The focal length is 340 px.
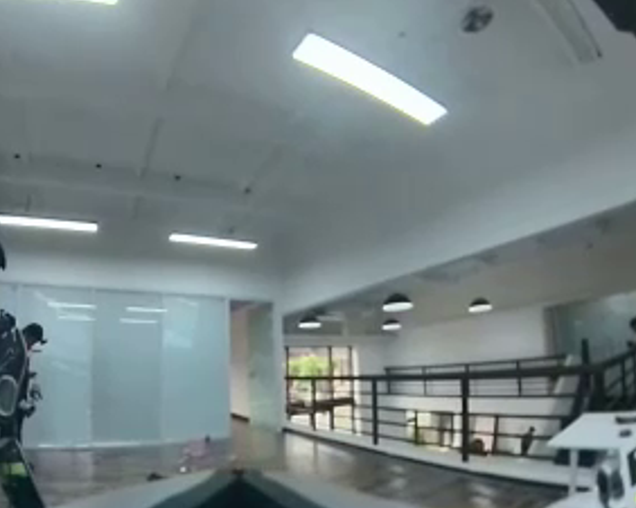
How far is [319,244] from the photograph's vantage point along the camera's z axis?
199.89 inches

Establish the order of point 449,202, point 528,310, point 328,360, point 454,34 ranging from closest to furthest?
point 454,34, point 449,202, point 528,310, point 328,360

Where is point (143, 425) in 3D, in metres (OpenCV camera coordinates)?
(-2.247, 2.262, 3.723)

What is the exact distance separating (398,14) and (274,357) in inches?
181.10

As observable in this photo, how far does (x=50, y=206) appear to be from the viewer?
369.5 centimetres

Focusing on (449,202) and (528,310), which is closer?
(449,202)

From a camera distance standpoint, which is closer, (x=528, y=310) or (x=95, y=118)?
(x=95, y=118)

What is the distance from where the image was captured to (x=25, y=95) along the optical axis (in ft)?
7.46

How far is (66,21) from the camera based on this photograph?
184.9cm

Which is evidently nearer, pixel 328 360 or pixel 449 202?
pixel 449 202

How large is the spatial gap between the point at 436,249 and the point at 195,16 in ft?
9.68

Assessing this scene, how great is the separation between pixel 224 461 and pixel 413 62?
434.6 cm

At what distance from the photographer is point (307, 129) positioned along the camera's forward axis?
361.7 cm

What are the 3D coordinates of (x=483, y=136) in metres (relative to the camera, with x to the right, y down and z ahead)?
(1.600, -1.131, 3.270)

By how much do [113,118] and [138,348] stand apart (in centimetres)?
293.8

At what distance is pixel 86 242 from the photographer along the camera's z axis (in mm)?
4058

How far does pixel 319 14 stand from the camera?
2.37m

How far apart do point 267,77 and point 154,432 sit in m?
4.38

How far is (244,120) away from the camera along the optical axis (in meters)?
3.37

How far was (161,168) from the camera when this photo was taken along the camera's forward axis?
3813mm

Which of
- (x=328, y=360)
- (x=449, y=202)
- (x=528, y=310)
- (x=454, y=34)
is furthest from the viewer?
(x=328, y=360)

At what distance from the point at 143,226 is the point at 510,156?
4592mm

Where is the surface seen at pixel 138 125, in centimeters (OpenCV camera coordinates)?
(-172.6, -136.3, 308.7)
